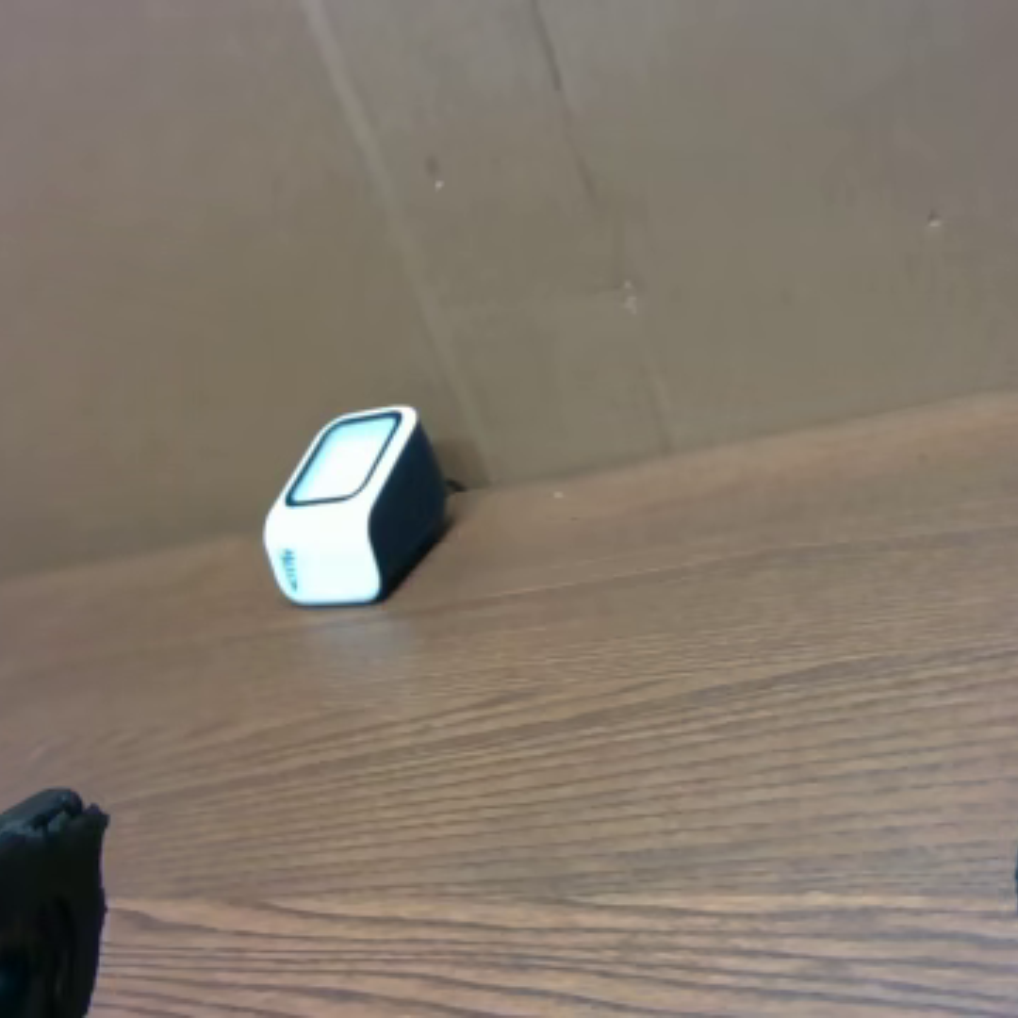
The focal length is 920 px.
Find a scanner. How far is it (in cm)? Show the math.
Location: (354, 510)
Opposite edges: (278, 589), (428, 439)
Apparent size = √((428 - 278)² + (589 - 439)²) = 212 px
Physical size ≈ 14.1 cm
Distance from the camera = focal length · physical size / apparent size = 920 · 14.1 / 212 = 61.2 cm
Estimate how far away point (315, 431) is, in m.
0.742
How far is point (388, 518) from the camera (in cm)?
59.2
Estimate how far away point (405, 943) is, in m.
0.333
